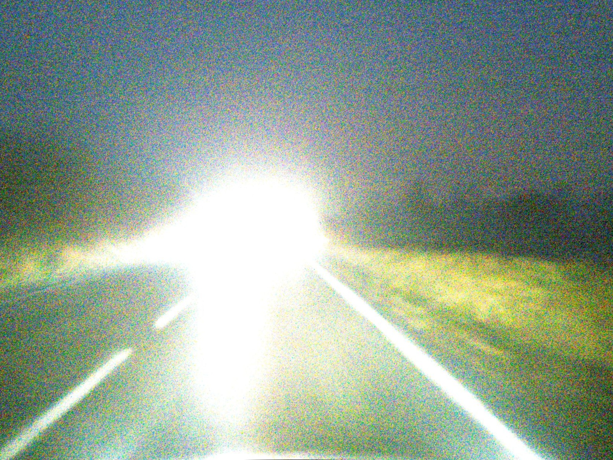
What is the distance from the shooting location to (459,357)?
7.87 metres

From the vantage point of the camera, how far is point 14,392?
222 inches

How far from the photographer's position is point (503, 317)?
1230 centimetres

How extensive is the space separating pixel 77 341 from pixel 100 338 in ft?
0.97

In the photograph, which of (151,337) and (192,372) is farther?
(151,337)

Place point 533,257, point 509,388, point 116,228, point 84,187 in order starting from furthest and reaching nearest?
point 116,228, point 84,187, point 533,257, point 509,388

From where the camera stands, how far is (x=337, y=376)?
6.54 m

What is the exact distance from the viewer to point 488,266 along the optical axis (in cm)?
1857

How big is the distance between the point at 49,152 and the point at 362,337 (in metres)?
23.7

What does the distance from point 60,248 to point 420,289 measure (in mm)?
17271

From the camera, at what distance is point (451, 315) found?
40.7 ft

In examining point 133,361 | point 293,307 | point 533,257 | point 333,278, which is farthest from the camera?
point 333,278

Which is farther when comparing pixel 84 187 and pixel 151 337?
pixel 84 187

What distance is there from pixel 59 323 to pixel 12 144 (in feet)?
54.9

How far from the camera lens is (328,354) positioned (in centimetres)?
761

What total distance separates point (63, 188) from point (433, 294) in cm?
2046

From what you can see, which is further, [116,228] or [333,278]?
[116,228]

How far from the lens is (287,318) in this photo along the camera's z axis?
34.7 ft

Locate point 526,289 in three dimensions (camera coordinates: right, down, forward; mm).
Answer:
(4730, 1216, 13408)

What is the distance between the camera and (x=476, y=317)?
12941mm

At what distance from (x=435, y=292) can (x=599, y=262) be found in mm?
4436

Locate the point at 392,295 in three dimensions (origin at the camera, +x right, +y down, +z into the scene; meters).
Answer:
(2.10, 1.54, 15.22)

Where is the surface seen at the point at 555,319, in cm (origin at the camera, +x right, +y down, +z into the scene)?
(430, 147, 1079)
